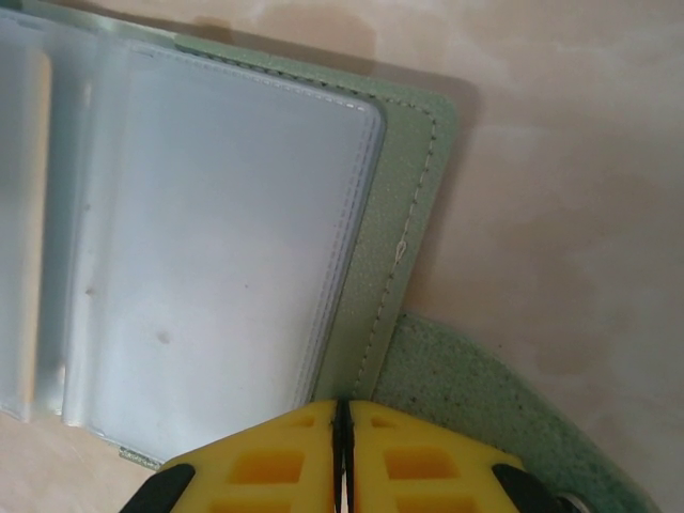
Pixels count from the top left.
The estimated depth of point 641,211 from the camera is 2.8 inches.
Point 281,353 sits 3.6 inches from the camera.
In this image, the depth of point 216,462 is roughly 2.6 inches.
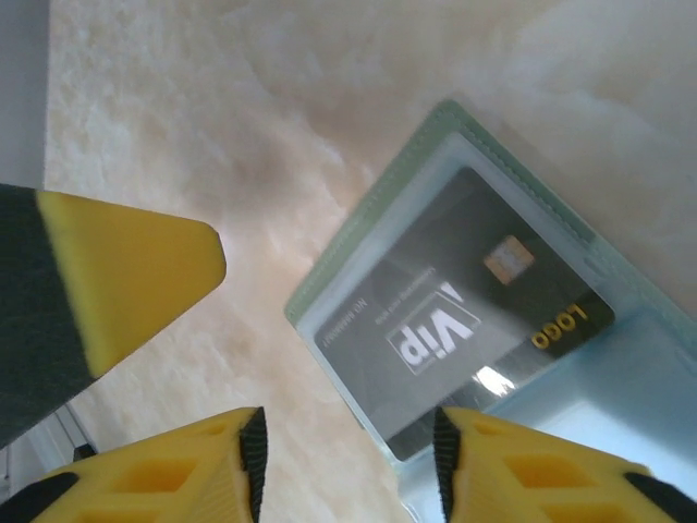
The estimated depth of point 50,17 from the camera is 12.0 inches.
Point 268,88 sits 6.9 inches from the camera.
In this image, the depth of point 216,481 is roughly 2.5 inches.
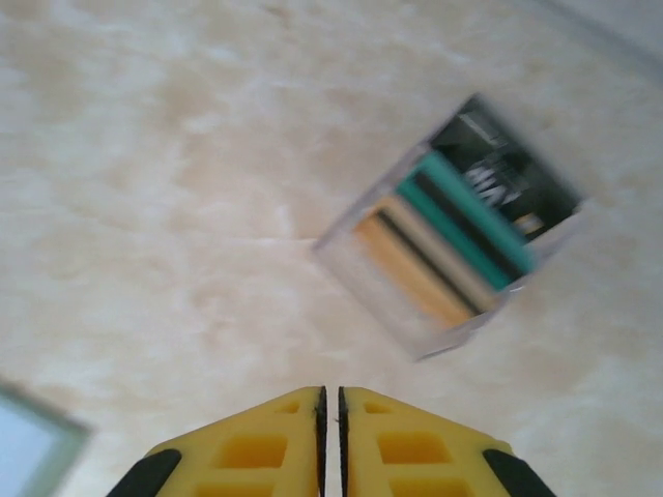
The estimated depth of point 146,322 from the camera is 10.1 inches.
Point 241,176 sits 11.1 inches from the camera.
In this image, the depth of point 526,155 is roughly 9.0 inches.
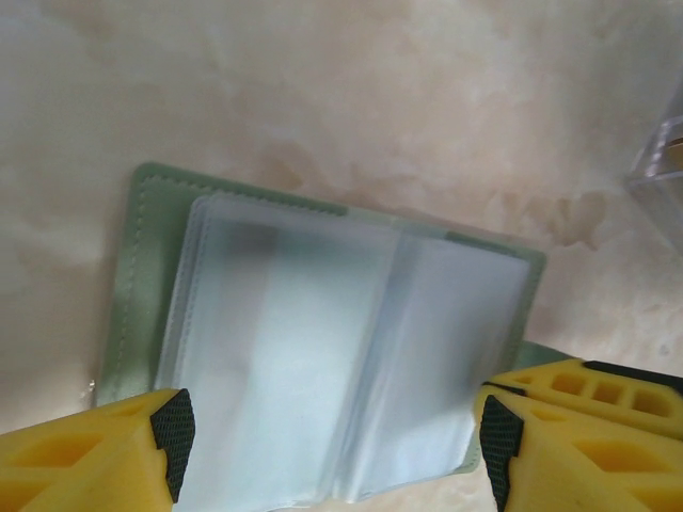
The estimated depth of point 208,364 from the camera is 4.4 inches.
Point 507,34 sits 5.6 inches from the camera.
In this image, the depth of point 661,189 is roughly 8.7 inches.
